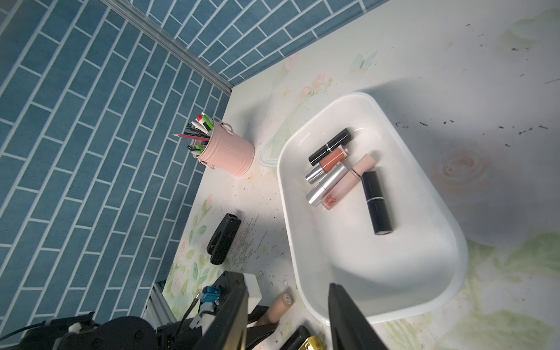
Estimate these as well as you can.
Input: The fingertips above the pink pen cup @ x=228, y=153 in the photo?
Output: no
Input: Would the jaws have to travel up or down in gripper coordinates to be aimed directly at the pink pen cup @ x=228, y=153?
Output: down
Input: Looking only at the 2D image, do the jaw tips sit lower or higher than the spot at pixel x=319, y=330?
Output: higher
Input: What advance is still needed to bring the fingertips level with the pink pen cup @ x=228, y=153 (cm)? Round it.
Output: 37
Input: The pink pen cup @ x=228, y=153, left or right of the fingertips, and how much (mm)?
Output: 130 to the left
